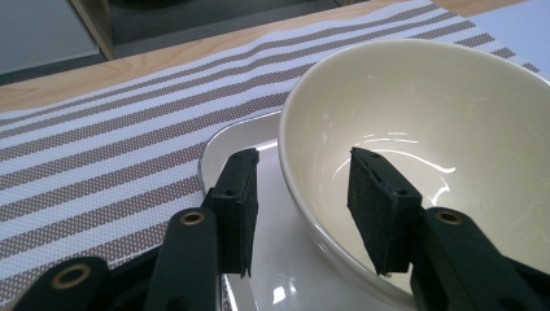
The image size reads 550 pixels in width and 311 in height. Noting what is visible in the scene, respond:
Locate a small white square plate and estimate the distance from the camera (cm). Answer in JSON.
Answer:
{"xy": [239, 138], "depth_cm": 17.6}

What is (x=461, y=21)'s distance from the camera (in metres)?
0.27

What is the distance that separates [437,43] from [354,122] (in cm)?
5.3

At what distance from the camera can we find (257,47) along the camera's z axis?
0.25 m

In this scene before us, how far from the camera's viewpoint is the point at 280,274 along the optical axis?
13.8cm

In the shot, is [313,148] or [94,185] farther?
[94,185]

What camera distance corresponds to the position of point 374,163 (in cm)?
7.9

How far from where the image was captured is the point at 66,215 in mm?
159

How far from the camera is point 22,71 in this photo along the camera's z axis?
1091 millimetres

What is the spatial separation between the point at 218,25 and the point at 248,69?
1.29 m

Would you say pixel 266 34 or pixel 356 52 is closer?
pixel 356 52

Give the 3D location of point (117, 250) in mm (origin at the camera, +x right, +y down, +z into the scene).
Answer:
(-84, 50, 148)

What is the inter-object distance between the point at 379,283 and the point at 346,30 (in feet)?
0.81

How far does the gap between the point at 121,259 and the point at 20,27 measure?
4.163 ft

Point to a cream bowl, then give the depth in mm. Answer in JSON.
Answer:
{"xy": [455, 117], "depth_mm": 145}

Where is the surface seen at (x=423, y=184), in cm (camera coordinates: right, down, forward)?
(8.0, 1.6, 15.2)

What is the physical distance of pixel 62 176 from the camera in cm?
17.4

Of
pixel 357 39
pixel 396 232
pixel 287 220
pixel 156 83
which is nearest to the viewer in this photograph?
pixel 396 232

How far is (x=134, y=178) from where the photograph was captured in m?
0.17
